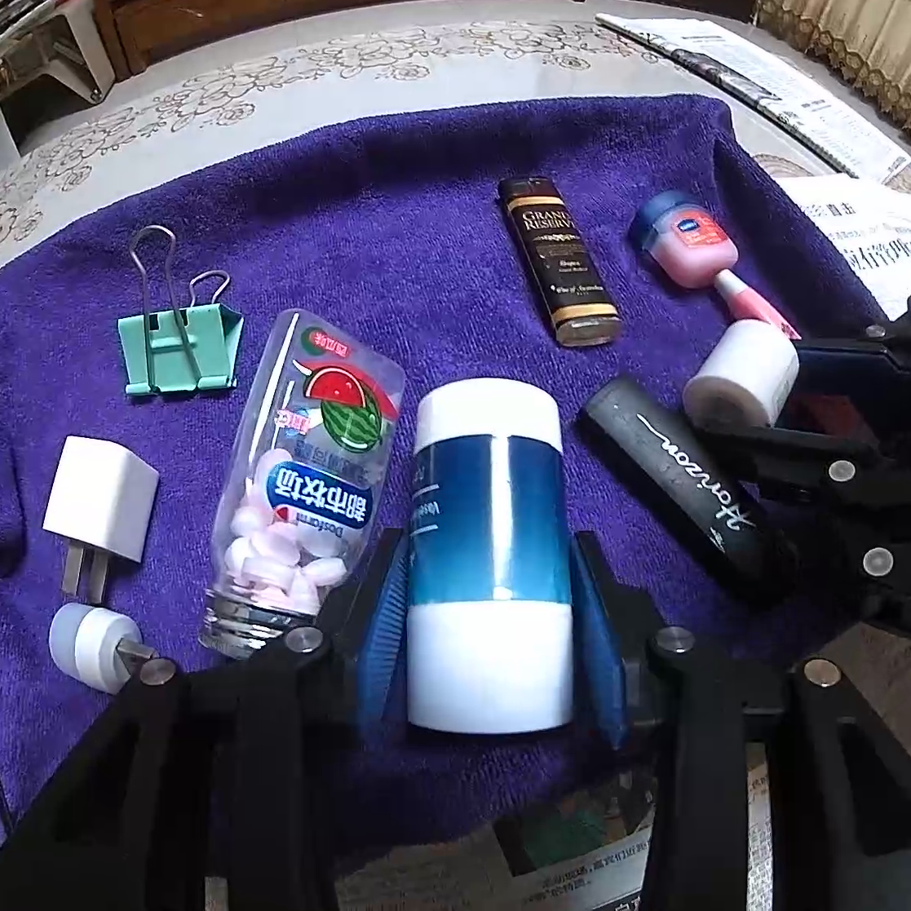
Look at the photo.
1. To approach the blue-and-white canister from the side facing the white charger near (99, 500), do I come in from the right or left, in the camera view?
left
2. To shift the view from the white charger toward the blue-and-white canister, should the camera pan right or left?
right
